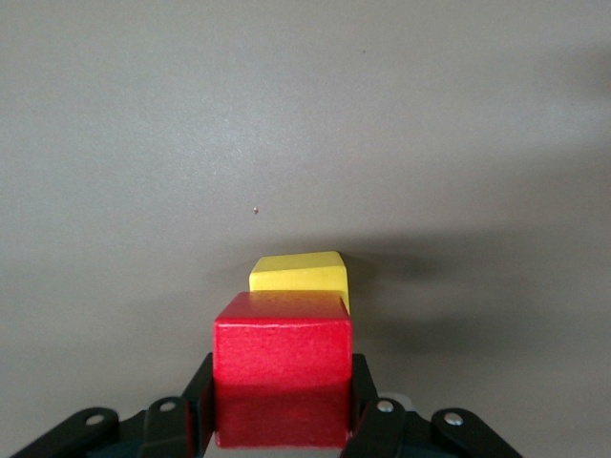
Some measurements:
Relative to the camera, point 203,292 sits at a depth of twenty-three centimetres.
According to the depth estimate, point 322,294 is seventeen centimetres from the camera.
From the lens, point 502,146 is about twenty-two centimetres away.
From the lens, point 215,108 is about twenty-two centimetres away.
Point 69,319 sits twenty-three centimetres from the camera.
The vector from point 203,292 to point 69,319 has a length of nine centimetres.
